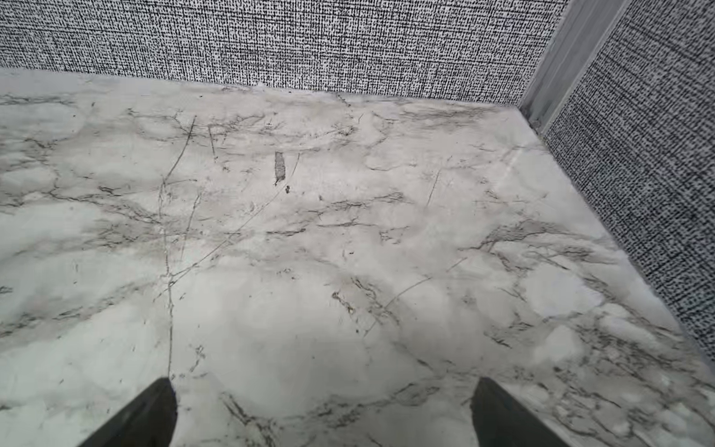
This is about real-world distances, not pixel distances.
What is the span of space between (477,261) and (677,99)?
0.25 metres

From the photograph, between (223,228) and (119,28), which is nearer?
(223,228)

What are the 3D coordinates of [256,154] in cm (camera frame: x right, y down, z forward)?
(-10.0, -6.4, 28.7)

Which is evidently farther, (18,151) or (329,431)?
(18,151)

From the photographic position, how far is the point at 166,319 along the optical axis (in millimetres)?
175

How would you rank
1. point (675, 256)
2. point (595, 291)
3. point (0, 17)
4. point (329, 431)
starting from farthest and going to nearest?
point (0, 17) → point (675, 256) → point (595, 291) → point (329, 431)

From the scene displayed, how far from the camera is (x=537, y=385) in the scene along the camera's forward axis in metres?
0.19

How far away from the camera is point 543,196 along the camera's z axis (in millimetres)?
306

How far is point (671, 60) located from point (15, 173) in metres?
0.60

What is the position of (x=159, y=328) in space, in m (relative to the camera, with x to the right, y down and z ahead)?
(-0.120, 0.059, 0.172)

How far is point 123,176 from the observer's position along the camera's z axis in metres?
0.24

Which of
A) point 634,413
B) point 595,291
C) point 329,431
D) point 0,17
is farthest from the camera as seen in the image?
point 0,17

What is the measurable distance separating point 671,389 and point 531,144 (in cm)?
24.0

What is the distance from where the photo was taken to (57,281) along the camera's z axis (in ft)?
0.58

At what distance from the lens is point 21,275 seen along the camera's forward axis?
0.18 metres

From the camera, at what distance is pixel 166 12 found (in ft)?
1.14

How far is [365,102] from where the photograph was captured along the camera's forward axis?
0.38 metres

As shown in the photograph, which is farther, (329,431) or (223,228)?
(223,228)

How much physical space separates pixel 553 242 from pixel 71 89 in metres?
0.52

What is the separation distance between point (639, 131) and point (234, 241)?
40.7 cm

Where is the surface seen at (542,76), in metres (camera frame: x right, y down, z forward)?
(0.246, -0.186, 0.438)

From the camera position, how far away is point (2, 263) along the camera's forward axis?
0.588 feet

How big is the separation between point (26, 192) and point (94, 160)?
5.4cm
